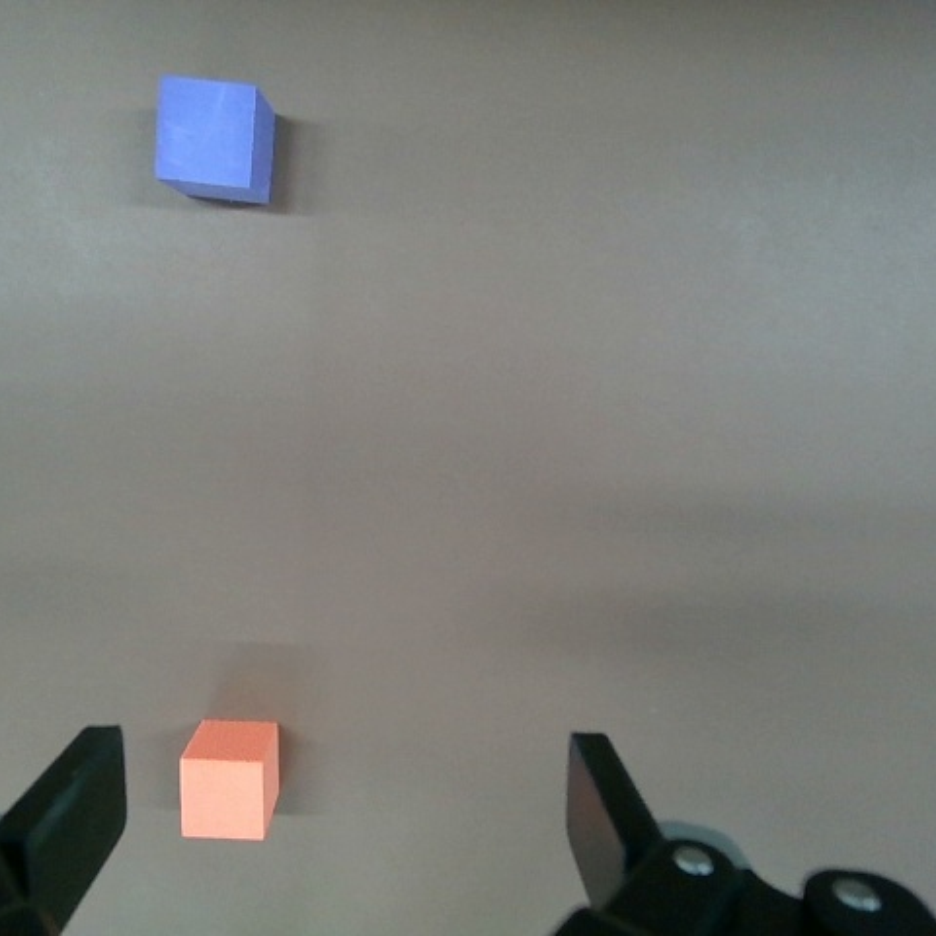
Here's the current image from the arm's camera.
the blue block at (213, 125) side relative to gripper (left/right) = left
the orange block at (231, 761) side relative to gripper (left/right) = left
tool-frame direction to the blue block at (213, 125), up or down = up
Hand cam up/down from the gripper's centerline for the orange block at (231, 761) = down
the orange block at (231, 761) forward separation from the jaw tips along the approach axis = 363mm
